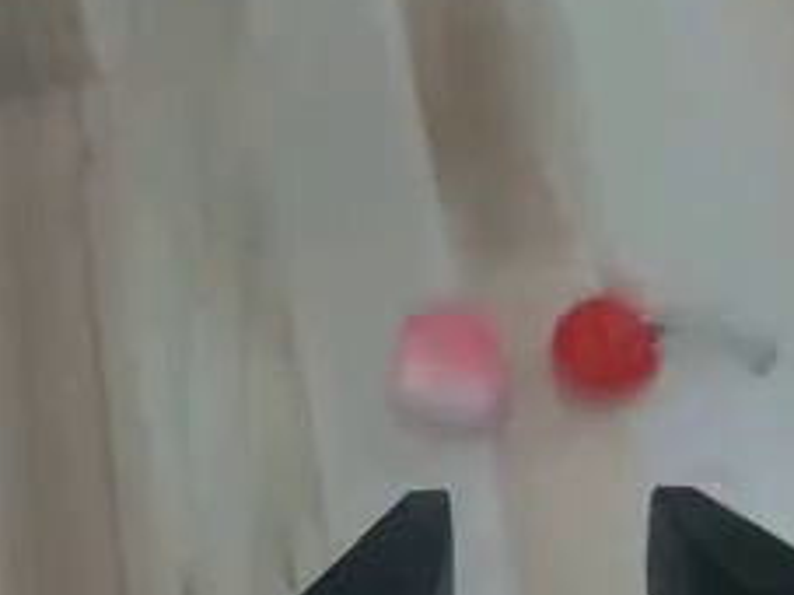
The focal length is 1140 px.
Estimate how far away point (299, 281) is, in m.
0.306
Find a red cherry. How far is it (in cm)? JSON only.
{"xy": [606, 334], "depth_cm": 27.4}
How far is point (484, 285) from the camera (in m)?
0.299
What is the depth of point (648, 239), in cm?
29.7
